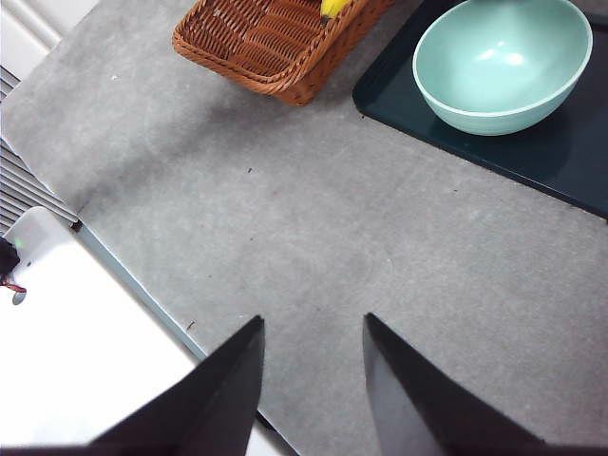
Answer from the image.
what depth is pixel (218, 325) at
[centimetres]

The camera is 36.3 centimetres from pixel (218, 325).

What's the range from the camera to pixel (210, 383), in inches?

I'd say 3.3 inches.

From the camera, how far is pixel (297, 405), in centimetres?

31.2 centimetres or so.

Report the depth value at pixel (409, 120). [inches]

That's 15.1 inches.

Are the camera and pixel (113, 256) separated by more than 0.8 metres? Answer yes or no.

no

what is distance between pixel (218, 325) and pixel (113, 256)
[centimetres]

~15.7 centimetres

